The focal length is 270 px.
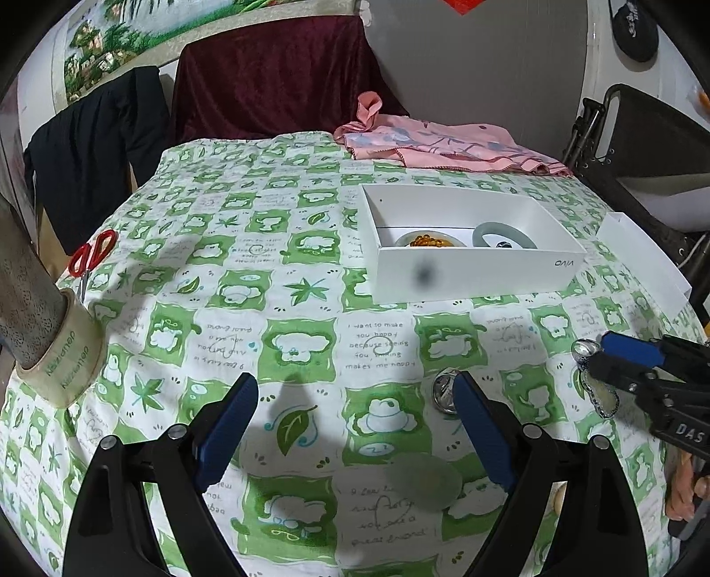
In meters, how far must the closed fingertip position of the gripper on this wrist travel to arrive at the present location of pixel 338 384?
0.02

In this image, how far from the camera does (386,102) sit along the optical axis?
59.4 cm

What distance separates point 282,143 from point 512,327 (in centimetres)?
47.3

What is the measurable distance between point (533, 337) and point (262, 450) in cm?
18.5

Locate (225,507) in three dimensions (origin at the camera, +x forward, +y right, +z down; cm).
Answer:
(9.1, -6.2, 9.7)

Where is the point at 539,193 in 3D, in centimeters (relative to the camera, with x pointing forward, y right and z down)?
(34.9, 30.2, -17.8)

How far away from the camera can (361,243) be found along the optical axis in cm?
22.3

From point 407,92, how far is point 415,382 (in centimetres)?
78.7

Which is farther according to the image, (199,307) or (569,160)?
(569,160)

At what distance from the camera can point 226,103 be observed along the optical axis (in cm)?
42.6

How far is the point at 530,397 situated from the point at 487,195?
0.18 m

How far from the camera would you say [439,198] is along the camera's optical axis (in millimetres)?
226

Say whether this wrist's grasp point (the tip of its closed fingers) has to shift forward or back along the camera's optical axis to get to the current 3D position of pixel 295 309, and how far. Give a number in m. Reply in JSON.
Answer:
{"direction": "forward", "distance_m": 0.045}

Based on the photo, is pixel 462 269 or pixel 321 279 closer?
pixel 462 269

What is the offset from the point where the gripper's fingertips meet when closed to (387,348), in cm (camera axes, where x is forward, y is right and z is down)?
(2.8, 1.9, -0.8)

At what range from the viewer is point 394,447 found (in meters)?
0.12

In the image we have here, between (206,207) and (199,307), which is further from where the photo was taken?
(206,207)

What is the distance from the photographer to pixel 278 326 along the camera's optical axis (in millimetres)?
165

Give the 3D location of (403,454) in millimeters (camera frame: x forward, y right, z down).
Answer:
(116, 23, 73)

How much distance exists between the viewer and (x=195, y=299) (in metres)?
0.18

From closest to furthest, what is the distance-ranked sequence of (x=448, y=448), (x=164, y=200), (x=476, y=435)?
(x=476, y=435), (x=448, y=448), (x=164, y=200)

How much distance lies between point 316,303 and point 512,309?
14.3 cm

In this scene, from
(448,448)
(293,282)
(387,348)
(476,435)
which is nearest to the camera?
(476,435)

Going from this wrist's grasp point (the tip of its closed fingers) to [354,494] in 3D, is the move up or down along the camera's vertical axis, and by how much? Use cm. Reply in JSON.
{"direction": "down", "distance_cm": 5.3}

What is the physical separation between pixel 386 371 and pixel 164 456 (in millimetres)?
118

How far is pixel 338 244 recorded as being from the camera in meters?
0.23

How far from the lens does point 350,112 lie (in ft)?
1.52
